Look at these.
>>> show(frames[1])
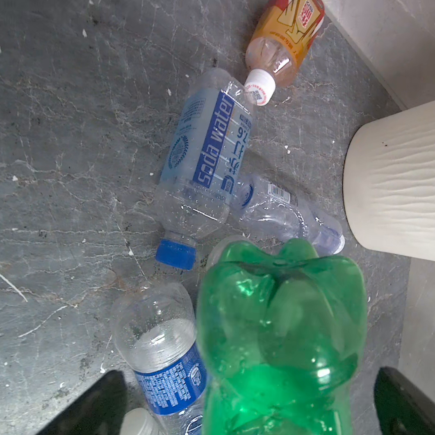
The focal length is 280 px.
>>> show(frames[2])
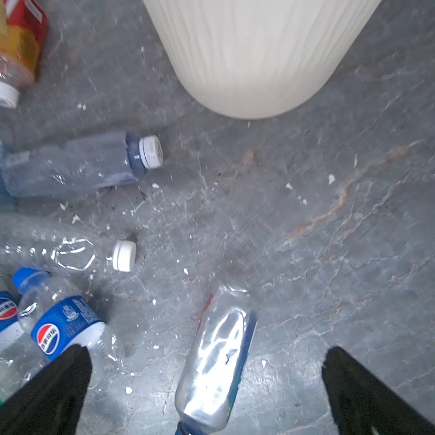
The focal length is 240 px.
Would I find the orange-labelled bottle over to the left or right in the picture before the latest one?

right

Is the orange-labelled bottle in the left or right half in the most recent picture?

left

